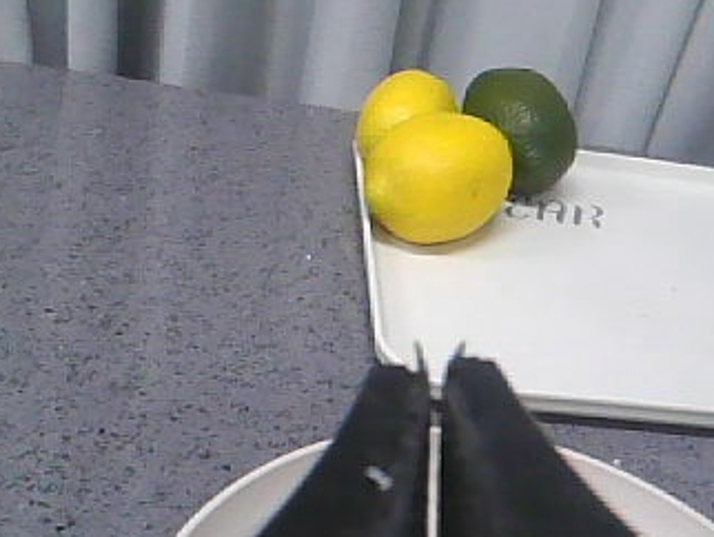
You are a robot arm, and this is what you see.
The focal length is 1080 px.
Quick one: the spot at (613, 56) or the spot at (216, 338), which is farther out from the camera?
spot at (613, 56)
What distance is the spot at (382, 467) from the camera at? (in cm) Round it.
10
Which sits further from the lens, the spot at (517, 269) or the spot at (52, 424)?
spot at (517, 269)
Estimate the distance from the camera to the spot at (242, 313). (in cm) Round it.
48
